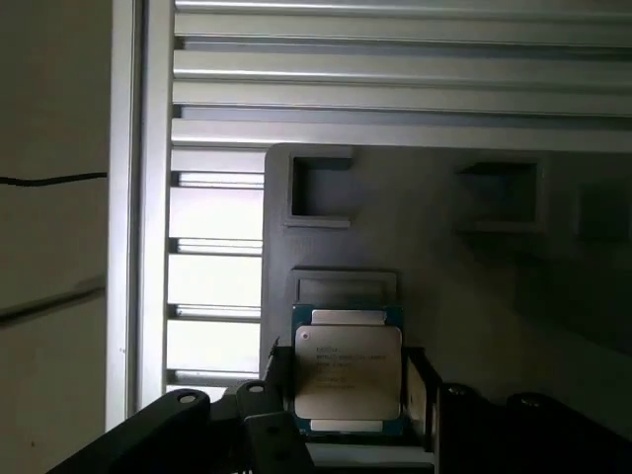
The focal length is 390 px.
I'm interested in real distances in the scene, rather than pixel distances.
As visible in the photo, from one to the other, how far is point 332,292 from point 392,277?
34 mm

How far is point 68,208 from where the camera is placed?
3.445 feet

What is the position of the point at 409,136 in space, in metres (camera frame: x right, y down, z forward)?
(0.053, -0.061, 0.225)

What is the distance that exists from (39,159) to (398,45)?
1.152 meters

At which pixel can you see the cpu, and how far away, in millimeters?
[348, 370], 154 millimeters

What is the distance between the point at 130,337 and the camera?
23.3 centimetres

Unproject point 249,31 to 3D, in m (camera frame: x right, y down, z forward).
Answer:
(-0.039, -0.123, 0.226)

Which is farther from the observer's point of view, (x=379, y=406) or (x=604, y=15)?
(x=604, y=15)

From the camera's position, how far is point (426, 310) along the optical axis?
223 millimetres

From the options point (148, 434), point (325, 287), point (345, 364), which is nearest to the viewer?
point (148, 434)

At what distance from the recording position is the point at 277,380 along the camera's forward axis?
0.424 ft

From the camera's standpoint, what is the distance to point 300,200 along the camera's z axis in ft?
0.708

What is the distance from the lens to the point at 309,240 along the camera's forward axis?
0.729ft

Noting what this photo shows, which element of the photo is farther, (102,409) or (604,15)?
(102,409)

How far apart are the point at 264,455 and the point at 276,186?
0.528ft

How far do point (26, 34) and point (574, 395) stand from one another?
1.399 meters

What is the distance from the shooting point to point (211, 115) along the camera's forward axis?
229mm

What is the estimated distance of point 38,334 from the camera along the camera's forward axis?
3.489 feet
